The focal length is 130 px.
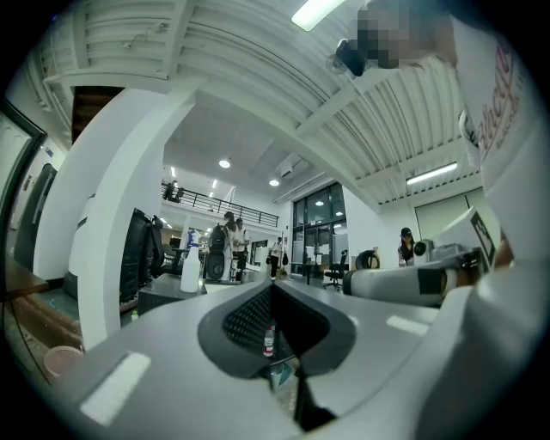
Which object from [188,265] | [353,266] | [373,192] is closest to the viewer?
[188,265]

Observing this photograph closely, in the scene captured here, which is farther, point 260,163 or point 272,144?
point 260,163

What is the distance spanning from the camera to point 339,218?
502.0cm

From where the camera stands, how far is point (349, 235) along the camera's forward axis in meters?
4.236

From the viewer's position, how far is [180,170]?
605.4 centimetres

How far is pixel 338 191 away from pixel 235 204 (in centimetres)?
502.5

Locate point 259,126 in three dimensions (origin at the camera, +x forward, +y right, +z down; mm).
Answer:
(1400, -176, -1153)

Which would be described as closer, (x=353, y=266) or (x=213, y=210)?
(x=353, y=266)

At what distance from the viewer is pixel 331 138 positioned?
5.548 feet

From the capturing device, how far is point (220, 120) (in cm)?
390.5

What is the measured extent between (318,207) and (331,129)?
15.956ft

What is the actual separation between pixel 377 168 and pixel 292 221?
5.453 meters

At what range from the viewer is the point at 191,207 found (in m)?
5.135

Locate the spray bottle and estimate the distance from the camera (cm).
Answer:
(189, 268), 48.5 cm

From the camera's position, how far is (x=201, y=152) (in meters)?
5.345

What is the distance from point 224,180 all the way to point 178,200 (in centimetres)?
262.2

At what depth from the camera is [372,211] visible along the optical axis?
3.700m

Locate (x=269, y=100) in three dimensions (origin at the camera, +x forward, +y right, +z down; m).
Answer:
(1.251, -0.059, -1.449)
